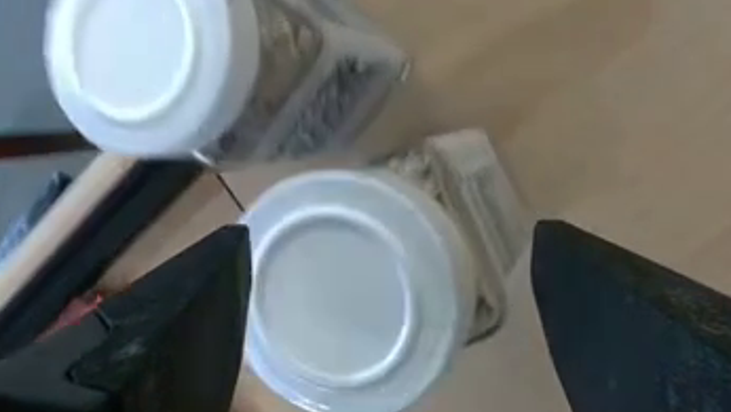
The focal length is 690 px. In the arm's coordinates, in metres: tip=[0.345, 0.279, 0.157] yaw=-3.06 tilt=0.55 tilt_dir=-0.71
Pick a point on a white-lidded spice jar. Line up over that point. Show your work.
White-lidded spice jar: pixel (389, 244)
Going straight down, the gripper lands at: (386, 254)
Offset right in the image ≈ 0.000 m
Offset up in the image ≈ 0.002 m
Image right, in the arm's axes = (cos(yaw), sin(yaw)) = (cos(-3.06), sin(-3.06)) = (-0.997, -0.082)
Image up, in the arm's axes = (-sin(yaw), cos(yaw)) = (0.082, -0.997)
Move = offset right × image right + offset up × image up = 0.000 × (-0.997, -0.082) + 0.002 × (0.082, -0.997) = (0.000, -0.002) m
New position = tip + move = (0.345, 0.279) + (0.000, -0.002) = (0.345, 0.277) m
Distance to move = √(0.000² + (-0.002)²) = 0.002 m
Lined up before the move (within 0.02 m)? 0.002 < 0.02, so yes
